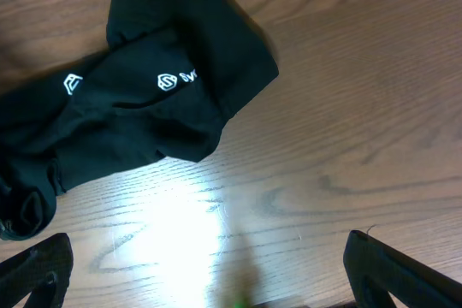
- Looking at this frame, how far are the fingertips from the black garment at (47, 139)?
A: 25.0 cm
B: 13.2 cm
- A
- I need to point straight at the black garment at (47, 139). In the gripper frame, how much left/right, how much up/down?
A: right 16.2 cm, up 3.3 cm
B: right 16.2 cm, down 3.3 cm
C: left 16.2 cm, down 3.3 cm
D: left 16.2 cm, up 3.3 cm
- C
